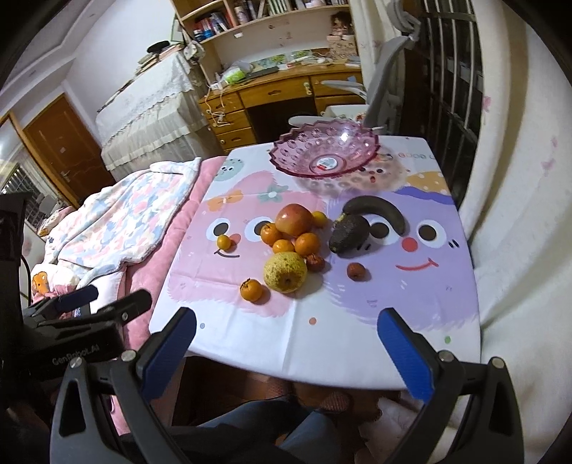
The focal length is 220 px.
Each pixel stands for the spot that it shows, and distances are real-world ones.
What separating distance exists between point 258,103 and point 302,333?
1432mm

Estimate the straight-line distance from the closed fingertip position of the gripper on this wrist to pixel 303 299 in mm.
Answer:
238

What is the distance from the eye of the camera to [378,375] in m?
0.259

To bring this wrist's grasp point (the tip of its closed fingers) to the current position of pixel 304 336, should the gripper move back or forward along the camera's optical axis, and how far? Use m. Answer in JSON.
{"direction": "forward", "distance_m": 0.195}

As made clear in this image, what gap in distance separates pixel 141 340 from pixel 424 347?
760 mm

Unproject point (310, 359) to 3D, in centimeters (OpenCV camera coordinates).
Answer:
(3.6, 17.5, 30.1)

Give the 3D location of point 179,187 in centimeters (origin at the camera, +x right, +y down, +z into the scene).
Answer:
(-48.8, -26.4, 89.0)

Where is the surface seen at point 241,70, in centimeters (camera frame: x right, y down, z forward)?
(-33.2, -128.0, 119.3)

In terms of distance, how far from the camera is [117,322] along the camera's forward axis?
9.7 centimetres

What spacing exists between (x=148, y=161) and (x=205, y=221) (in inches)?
66.99

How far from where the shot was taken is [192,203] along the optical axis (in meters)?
0.827

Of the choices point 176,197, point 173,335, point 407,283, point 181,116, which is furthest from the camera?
point 181,116

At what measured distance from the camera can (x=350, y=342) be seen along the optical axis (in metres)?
0.300

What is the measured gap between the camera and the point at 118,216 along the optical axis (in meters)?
0.984

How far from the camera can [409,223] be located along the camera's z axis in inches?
15.01

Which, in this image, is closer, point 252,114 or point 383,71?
point 383,71

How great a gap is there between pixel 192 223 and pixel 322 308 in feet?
1.345

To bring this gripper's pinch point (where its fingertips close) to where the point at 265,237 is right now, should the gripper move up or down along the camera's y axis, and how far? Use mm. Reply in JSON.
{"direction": "up", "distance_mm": 52}

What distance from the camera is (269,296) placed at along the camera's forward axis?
1.244 ft

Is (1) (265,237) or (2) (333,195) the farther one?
(2) (333,195)

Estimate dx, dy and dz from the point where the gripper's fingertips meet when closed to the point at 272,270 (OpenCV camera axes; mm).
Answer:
(-23, 2, 206)

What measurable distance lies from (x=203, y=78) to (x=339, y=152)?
1.542m

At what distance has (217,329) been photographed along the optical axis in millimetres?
367

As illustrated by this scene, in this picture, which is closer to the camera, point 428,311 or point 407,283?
point 428,311

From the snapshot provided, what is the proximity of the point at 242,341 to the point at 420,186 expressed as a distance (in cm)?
49.3

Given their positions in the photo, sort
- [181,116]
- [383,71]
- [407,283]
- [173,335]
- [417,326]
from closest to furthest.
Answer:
[173,335] < [417,326] < [407,283] < [383,71] < [181,116]

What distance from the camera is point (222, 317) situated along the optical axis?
0.378 meters
